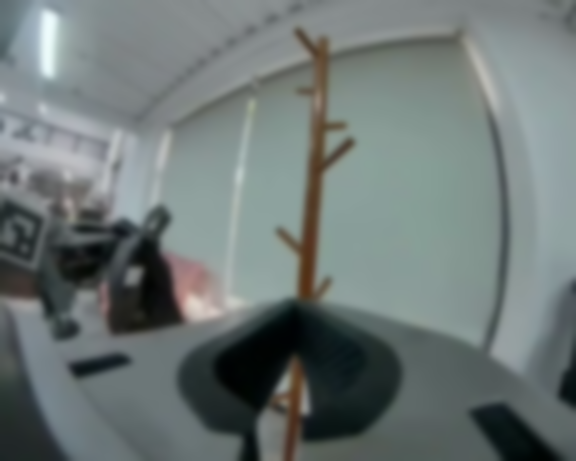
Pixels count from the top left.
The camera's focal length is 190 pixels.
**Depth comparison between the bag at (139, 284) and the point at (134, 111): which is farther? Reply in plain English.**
The point at (134, 111), I'd say.

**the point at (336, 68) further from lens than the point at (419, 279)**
Yes

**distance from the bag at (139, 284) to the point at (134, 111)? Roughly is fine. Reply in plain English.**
About 4.1 m, straight-line.

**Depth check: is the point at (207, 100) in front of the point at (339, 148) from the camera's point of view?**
No

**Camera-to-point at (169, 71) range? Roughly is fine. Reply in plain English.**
I'd estimate 1.7 m.

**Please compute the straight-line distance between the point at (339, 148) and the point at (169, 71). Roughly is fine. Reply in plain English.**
roughly 2.8 m

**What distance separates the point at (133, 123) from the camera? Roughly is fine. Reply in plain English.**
The camera is 2.7 m from the point at (133, 123).

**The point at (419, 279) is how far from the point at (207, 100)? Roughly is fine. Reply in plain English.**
That's roughly 2.7 m.

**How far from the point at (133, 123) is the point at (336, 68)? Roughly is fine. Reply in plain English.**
Approximately 3.9 m.

